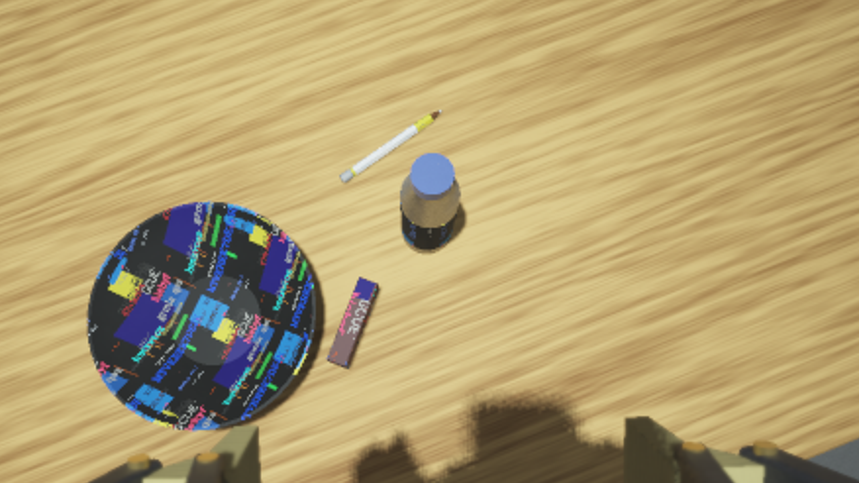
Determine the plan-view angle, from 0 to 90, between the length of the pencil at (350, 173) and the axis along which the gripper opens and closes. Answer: 35 deg.
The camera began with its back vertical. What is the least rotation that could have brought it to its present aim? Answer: 75 deg.
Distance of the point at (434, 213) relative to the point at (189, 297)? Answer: 0.236 m.
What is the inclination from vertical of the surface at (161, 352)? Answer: 52 deg.
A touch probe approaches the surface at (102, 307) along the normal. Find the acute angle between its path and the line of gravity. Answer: 43 deg.
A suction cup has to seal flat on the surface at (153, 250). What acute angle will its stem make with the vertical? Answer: 40 deg.
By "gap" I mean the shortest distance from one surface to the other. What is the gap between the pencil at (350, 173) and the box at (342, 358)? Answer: 0.091 m.
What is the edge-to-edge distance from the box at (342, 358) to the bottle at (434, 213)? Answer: 0.045 m.
